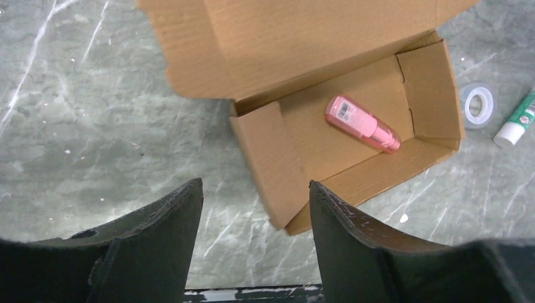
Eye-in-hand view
From what you can see on screen, is the box at column 270, row 53 up or down from the pink translucent tube? Up
Is the pink translucent tube under 2.4 inches wide? True or false? True
